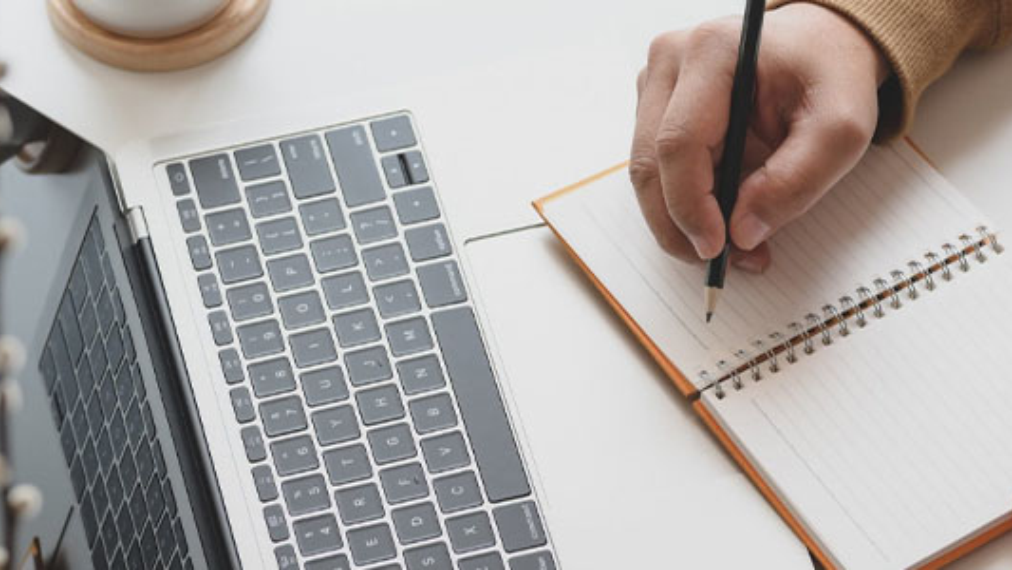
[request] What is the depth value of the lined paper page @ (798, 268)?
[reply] 1.063 m
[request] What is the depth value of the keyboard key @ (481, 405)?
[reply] 1.026 m
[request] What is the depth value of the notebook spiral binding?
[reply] 1.048 m
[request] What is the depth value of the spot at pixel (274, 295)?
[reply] 1.047 m
